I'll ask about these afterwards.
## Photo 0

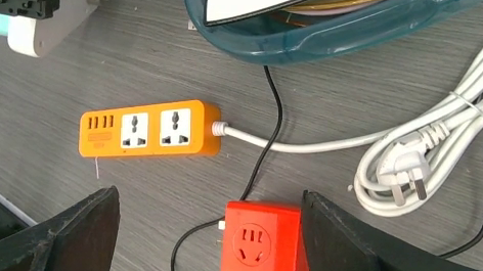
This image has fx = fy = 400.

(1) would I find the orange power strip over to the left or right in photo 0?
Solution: left
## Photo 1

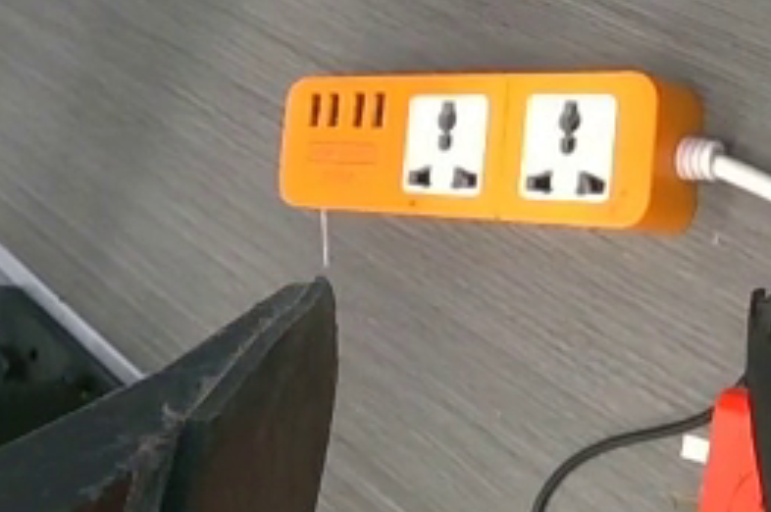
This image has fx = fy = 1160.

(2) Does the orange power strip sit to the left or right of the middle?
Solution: right
